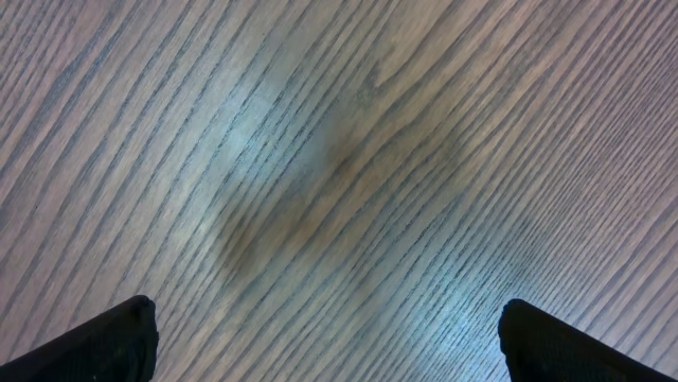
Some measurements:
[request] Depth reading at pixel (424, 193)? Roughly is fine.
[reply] 17 centimetres
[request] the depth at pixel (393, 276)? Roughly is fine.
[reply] 18 centimetres
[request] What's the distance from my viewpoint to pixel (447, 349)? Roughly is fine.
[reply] 18 centimetres
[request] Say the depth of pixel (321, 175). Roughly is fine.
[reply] 17 centimetres
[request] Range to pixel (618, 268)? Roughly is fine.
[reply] 18 centimetres
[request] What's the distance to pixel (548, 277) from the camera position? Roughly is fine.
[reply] 18 centimetres
